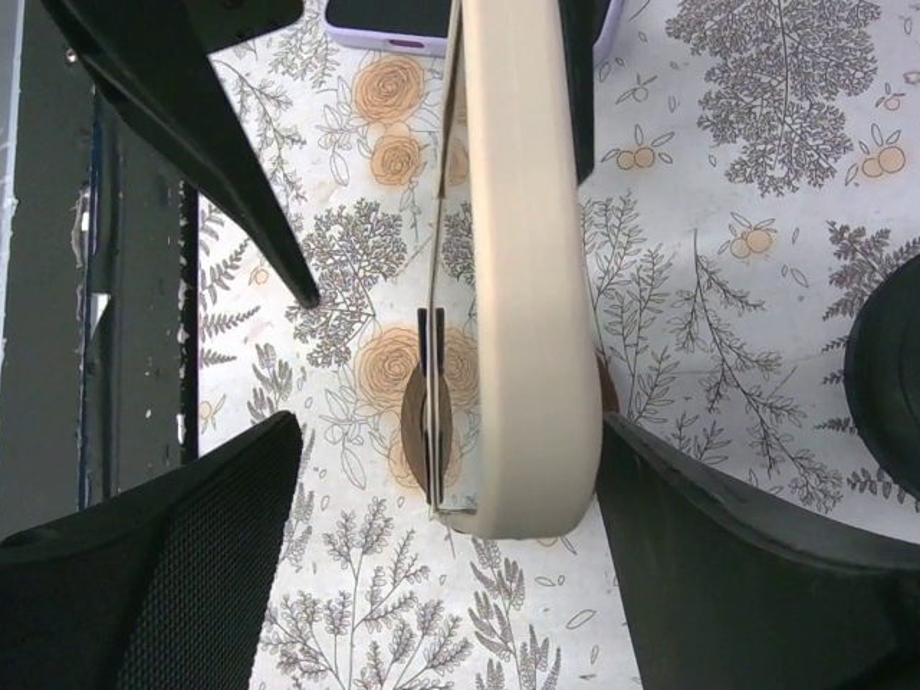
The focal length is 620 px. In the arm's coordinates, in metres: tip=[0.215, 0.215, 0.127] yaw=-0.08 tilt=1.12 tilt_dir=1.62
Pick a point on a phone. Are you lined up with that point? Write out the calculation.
Phone: at (398, 36)
Spot straight below the gripper: (525, 457)
Offset right in the picture: about -0.054 m
Offset up in the picture: about 0.208 m
Picture right, in the arm's axes = (cos(yaw), sin(yaw)) = (cos(-0.08), sin(-0.08)) = (0.997, -0.080)
Picture up, in the arm's axes = (-sin(yaw), cos(yaw)) = (0.080, 0.997)
Move = offset right * picture right + offset up * picture up = -0.054 * (0.997, -0.080) + 0.208 * (0.080, 0.997) = (-0.037, 0.212) m
Goal = tip + move = (0.215, 0.215) + (-0.037, 0.212) = (0.178, 0.427) m
Distance to move = sqrt((-0.037)^2 + 0.212^2) = 0.215 m
Lined up (within 0.02 m)? 0.215 >= 0.02, so no
